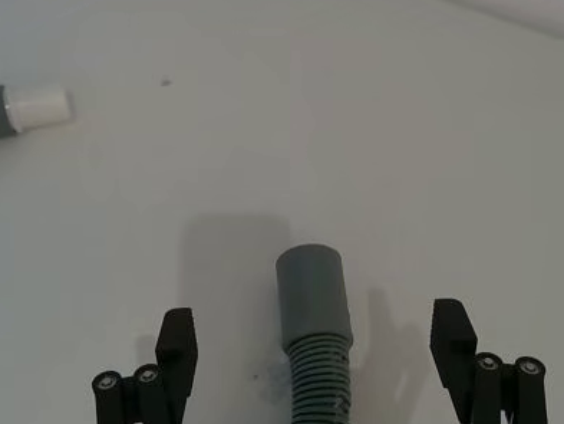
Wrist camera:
Operator: Does the camera see the surface at (x=286, y=207) from a shorter distance than the smooth grey cuff at (x=313, y=283)?
Robot: no
Operator: Find the depth of the surface at (x=370, y=9). [centimeters] Tell me briefly.
Robot: 33.0 cm.
Operator: Straight-line distance, the surface at (x=45, y=406) to the surface at (x=411, y=344), in centimeters? Tell me briefly.
Robot: Around 14.5 cm.
Operator: camera to the surface at (x=495, y=293) distance pls
[centimeters] Tell me briefly.
Robot: It's about 24.7 cm away.
Operator: Let me know the depth of the surface at (x=411, y=344). [centimeters] Tell me briefly.
Robot: Looks like 23.3 cm.
Operator: Tell me how far into the scene the surface at (x=17, y=337) sits, measured from the camera. [centimeters] Tell me briefly.
Robot: 22.7 cm.
Operator: Camera distance of the surface at (x=95, y=299), in centimeters? Tell me briefly.
Robot: I'd say 23.6 cm.
